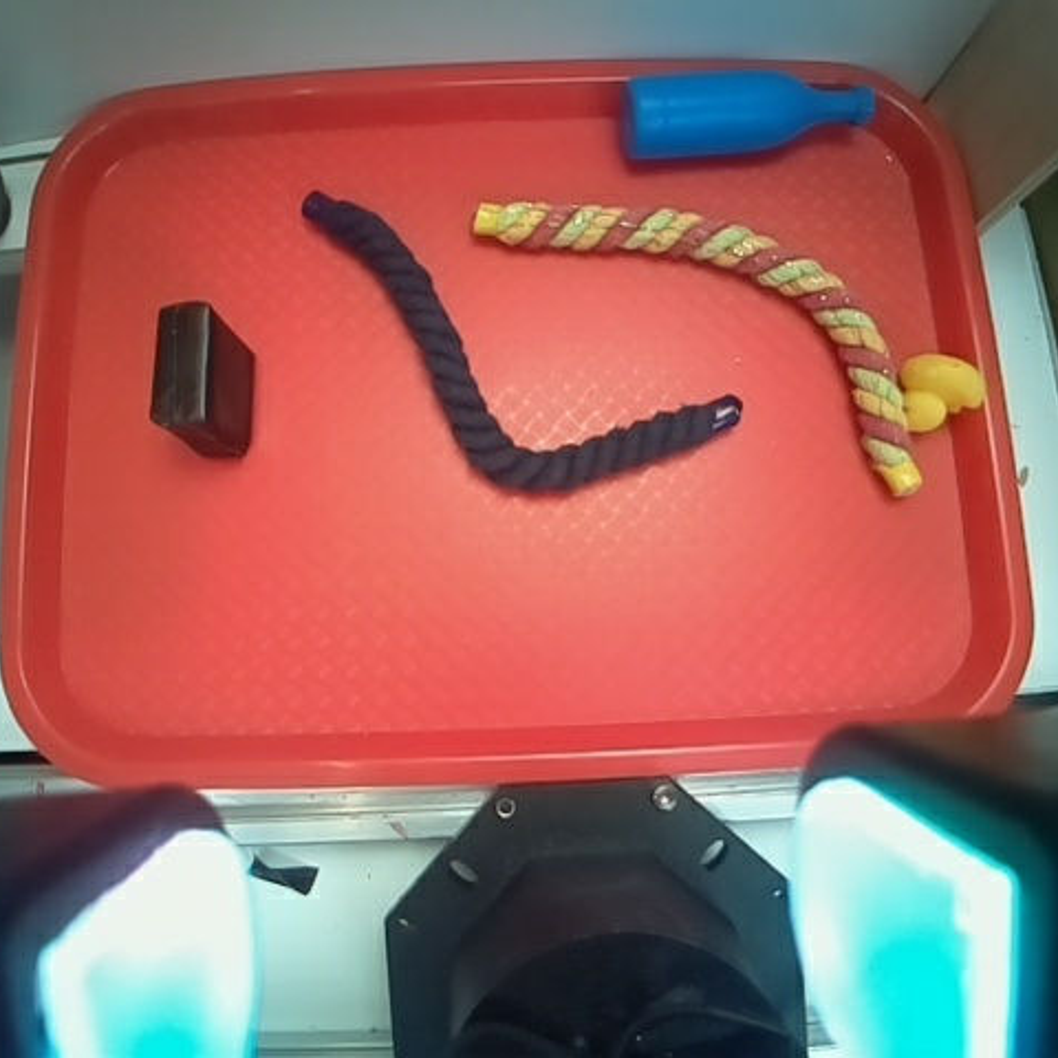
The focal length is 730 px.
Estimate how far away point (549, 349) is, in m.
0.314
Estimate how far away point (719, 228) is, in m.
0.309
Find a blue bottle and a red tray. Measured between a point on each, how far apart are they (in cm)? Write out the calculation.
Blue bottle: pixel (732, 115), depth ≈ 30.1 cm
Red tray: pixel (525, 618), depth ≈ 30.2 cm
Gap across the image ≈ 23.1 cm
Depth gap = 30.2 - 30.1 = 0.1 cm
Total distance = √(gap across the image² + depth gap²) = √(23.1² + 0.1²) = 23.1 cm
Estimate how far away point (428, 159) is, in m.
0.322
